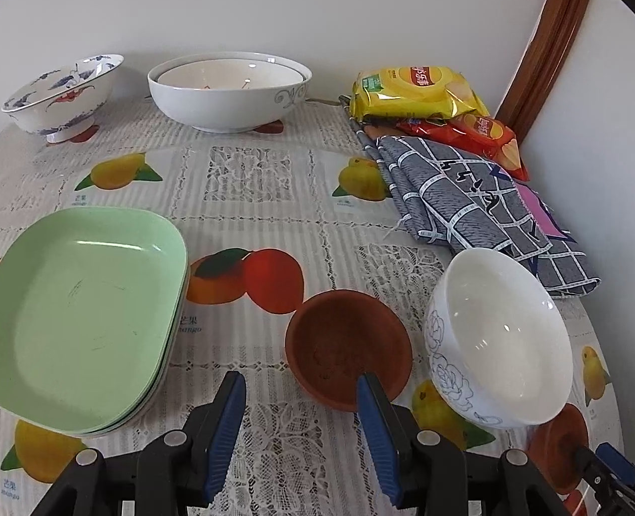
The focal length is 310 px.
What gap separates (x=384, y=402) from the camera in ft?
0.29

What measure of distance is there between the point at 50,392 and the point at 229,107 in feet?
0.92

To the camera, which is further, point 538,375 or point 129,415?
point 538,375

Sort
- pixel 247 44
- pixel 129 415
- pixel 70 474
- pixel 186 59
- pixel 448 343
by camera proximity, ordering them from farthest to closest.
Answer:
pixel 247 44 → pixel 186 59 → pixel 448 343 → pixel 129 415 → pixel 70 474

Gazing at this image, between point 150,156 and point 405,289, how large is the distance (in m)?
0.26

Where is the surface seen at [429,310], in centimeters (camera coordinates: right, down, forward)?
(6.6, 2.9, 17.2)

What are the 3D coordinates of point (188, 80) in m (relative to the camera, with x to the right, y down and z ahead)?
(-0.168, -0.247, 0.344)

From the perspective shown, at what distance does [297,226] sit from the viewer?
0.25 meters

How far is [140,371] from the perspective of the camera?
137 mm

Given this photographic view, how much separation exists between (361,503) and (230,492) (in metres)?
0.07

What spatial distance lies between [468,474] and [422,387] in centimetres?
12.9

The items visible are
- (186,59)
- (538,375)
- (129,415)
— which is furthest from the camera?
(186,59)

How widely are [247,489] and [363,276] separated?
0.16m

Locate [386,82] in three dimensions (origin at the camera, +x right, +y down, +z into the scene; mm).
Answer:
(94, -239, 363)

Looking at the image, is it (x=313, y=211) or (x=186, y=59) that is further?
(x=186, y=59)

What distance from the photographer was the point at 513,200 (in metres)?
0.31

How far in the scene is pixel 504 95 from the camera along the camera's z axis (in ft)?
1.60

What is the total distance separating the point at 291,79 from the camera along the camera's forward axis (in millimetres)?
355

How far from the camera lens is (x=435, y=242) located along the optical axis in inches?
10.38

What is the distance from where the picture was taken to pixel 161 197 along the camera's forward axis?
0.24 m

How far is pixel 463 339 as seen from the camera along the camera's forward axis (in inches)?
8.26

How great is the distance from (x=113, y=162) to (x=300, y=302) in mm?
233

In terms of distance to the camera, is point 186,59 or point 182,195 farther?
point 186,59
